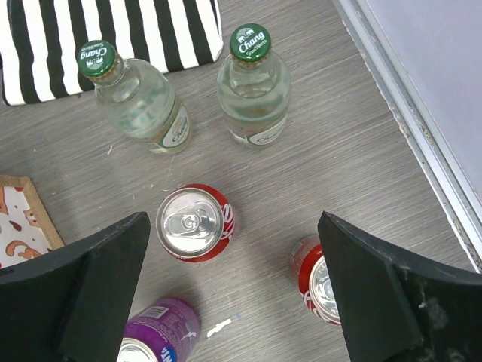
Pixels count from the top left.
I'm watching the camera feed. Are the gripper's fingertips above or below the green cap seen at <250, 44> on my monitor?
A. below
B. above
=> A. below
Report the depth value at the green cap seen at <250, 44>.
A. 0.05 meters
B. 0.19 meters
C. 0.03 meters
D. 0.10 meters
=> B. 0.19 meters
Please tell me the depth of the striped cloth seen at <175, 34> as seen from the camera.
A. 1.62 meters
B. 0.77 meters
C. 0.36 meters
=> C. 0.36 meters
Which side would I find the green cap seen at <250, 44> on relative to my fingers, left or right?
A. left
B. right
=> B. right
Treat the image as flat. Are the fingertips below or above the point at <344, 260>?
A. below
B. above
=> B. above
